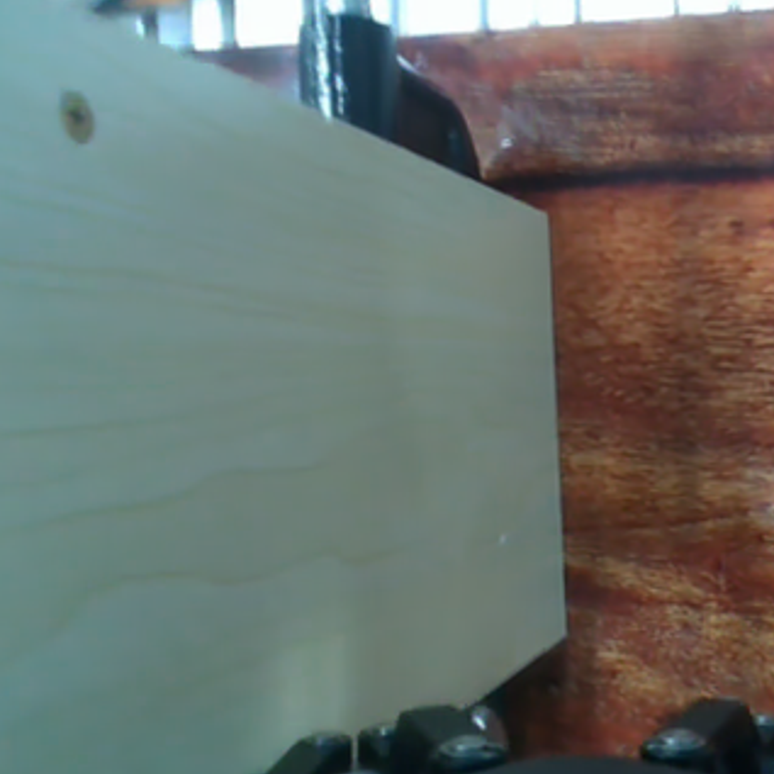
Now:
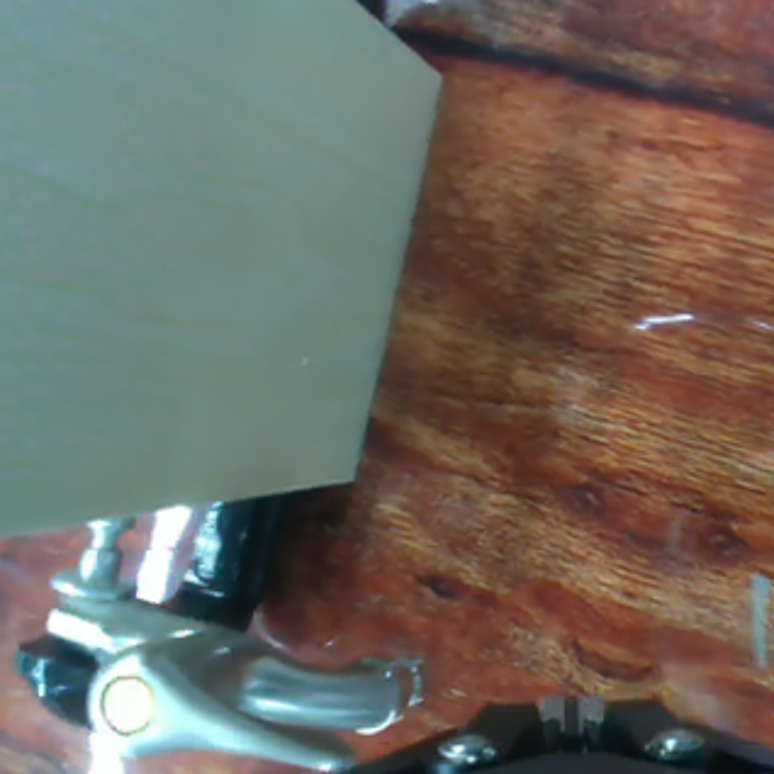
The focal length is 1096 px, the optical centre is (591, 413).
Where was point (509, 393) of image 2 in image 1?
[701, 509]
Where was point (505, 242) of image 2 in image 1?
[655, 359]
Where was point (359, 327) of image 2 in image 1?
[536, 486]
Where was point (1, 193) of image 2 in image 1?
[228, 493]
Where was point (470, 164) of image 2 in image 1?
[599, 291]
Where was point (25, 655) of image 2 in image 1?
out of view
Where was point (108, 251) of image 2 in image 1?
[325, 509]
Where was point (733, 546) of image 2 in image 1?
out of view
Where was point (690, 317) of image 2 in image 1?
out of view
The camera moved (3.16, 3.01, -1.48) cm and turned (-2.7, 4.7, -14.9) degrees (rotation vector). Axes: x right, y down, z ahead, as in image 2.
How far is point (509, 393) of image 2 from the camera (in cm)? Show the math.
Same point in image 1: (701, 509)
Lens distortion: small
With the camera's turn undone = (701, 509) rotated by (2.7, -4.7, 14.9) degrees = (590, 471)
Parallax in x = 590 - 509 = 81 px
Pixels from centre = 590 - 591 = -1 px
Depth = (focal length * move right - pixels from centre * move ahead) / parallax = (1096 * 3.16 - (-1) * (-1.48)) / 81 = (3463.36 - 1.48) / 81 = 3461.88 / 81 = 42.7 cm
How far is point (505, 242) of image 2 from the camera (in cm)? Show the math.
Same point in image 1: (655, 359)
Lens distortion: small
With the camera's turn undone = (655, 359) rotated by (2.7, -4.7, 14.9) degrees = (585, 314)
Parallax in x = 585 - 505 = 80 px
Pixels from centre = 585 - 591 = -6 px
Depth = (focal length * move right - pixels from centre * move ahead) / parallax = (1096 * 3.16 - (-6) * (-1.48)) / 80 = (3463.36 - 8.88) / 80 = 3454.48 / 80 = 43.2 cm
